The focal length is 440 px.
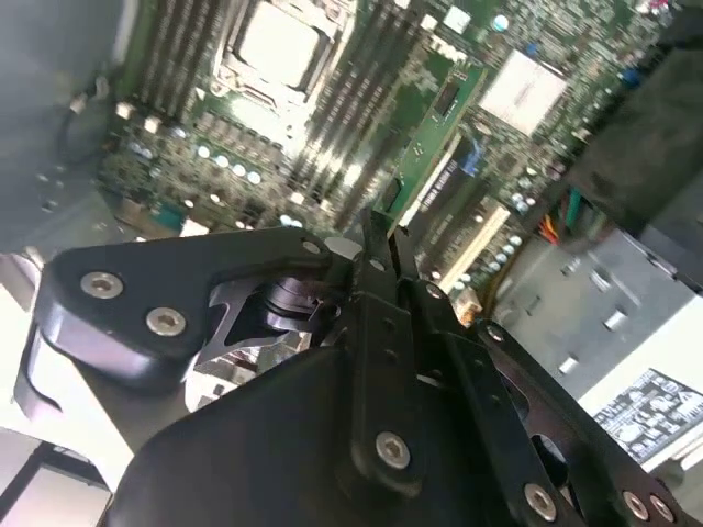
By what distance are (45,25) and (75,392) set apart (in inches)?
8.93

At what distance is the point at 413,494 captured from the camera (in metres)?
0.06

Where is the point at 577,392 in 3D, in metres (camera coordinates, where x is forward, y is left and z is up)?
(0.246, -0.129, -0.075)

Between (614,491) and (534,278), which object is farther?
(534,278)

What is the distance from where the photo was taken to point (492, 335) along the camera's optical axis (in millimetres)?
122

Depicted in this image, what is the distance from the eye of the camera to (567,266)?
301 millimetres

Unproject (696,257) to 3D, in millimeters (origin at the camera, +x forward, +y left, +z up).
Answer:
(202, -163, 1)

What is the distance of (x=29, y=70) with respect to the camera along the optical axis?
218mm

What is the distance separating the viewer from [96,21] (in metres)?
0.26

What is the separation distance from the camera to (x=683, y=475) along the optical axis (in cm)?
51.0

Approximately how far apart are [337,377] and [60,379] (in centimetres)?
4.8

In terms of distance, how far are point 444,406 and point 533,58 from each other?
27.7 centimetres

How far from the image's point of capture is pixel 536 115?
0.30m

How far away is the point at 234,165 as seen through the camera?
333 mm

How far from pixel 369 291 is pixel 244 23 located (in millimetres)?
245

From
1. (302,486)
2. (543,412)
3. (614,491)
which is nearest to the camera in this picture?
(302,486)

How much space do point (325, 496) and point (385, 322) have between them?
4.1 cm

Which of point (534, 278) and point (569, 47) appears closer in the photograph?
point (569, 47)

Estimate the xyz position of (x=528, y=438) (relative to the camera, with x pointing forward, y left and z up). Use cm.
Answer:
(8.0, -3.3, -3.3)

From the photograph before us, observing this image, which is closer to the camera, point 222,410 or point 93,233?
point 222,410

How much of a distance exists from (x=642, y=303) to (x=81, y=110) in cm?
35.7

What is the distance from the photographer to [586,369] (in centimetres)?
24.8

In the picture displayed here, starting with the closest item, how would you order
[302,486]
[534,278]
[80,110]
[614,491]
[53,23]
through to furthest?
[302,486] < [614,491] < [53,23] < [80,110] < [534,278]
